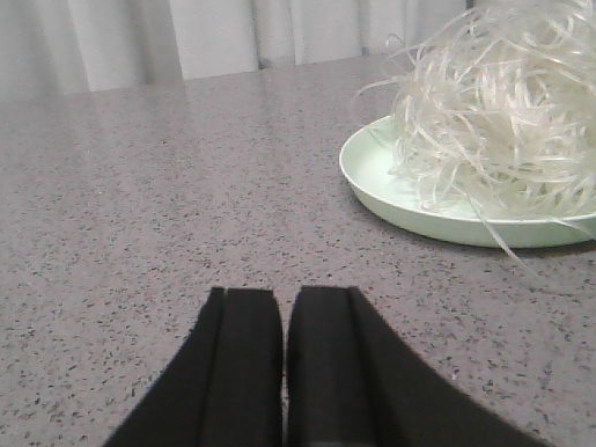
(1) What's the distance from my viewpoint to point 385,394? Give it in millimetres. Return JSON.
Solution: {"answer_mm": 78}
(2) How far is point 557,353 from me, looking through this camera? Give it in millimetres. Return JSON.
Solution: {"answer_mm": 212}
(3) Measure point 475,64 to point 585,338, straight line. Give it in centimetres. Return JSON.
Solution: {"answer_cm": 16.9}
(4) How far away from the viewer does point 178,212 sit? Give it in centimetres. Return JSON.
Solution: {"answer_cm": 35.6}
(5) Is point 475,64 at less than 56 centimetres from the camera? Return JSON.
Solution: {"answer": true}
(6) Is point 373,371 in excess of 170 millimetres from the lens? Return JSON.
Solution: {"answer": false}
